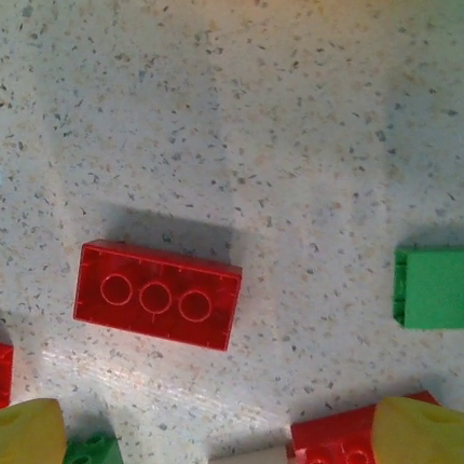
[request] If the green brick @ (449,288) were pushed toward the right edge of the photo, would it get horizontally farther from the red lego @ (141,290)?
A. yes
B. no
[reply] A. yes
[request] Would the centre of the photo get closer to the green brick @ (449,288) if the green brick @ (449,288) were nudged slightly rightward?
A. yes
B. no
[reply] B. no
